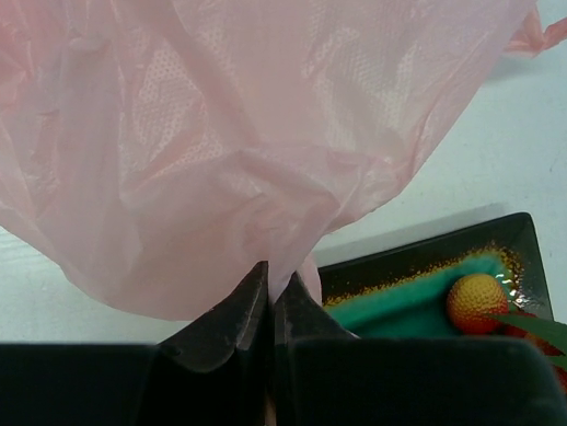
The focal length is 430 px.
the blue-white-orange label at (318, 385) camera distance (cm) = not in the image
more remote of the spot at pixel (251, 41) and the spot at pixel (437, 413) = spot at pixel (251, 41)
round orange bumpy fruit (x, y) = (477, 302)
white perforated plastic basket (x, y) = not found
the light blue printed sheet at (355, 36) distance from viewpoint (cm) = no light blue printed sheet visible
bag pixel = (220, 118)
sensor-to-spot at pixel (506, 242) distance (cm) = 29.4
